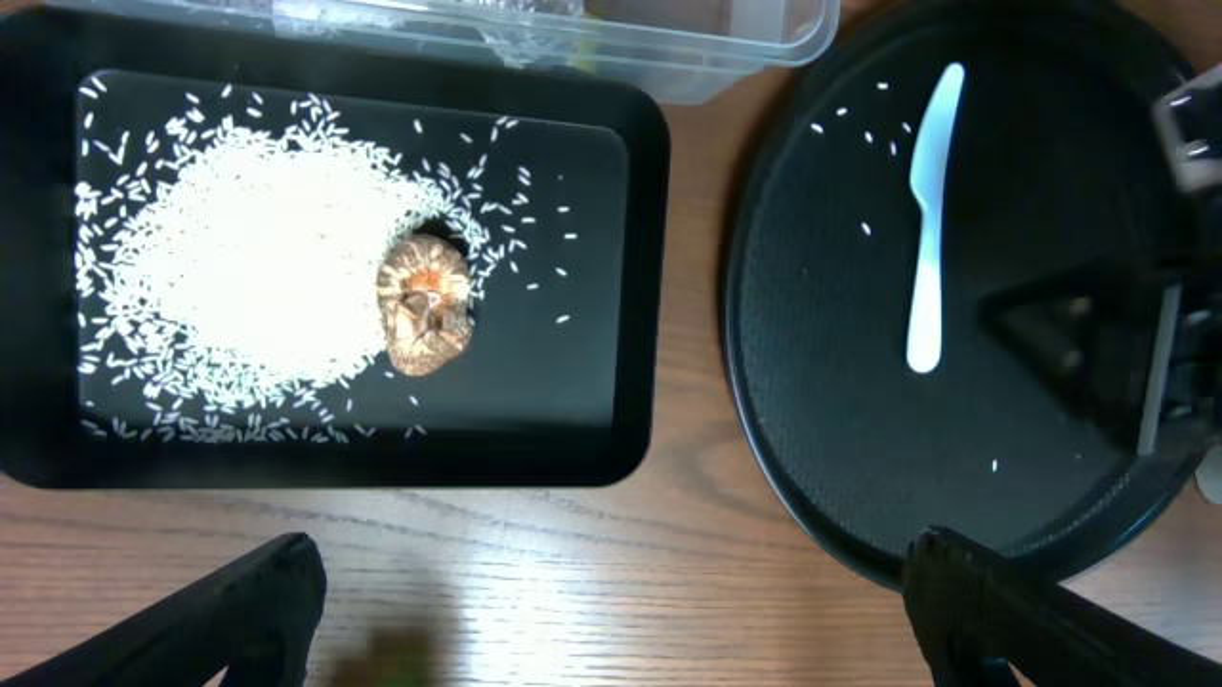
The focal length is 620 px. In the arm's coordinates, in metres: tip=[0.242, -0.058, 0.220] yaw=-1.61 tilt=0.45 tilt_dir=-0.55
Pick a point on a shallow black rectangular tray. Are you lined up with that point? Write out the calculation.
Shallow black rectangular tray: pixel (537, 407)
Where the gripper would land: (511, 378)
Error right in the image ≈ 0.013 m
Error up in the image ≈ -0.016 m
Image right, in the arm's axes = (cos(yaw), sin(yaw)) = (cos(-1.61), sin(-1.61)) = (-0.039, -0.999)
Image up, in the arm's axes = (-sin(yaw), cos(yaw)) = (0.999, -0.039)
Move = error right * image right + error up * image up = 0.013 * (-0.039, -0.999) + (-0.016) * (0.999, -0.039) = (-0.016, -0.012) m
New position = tip + move = (0.242, -0.058) + (-0.016, -0.012) = (0.226, -0.070) m
Length of the move = sqrt((-0.016)^2 + (-0.012)^2) = 0.02000 m
Lined up (within 0.02 m)? 0.02000 >= 0.02, so no
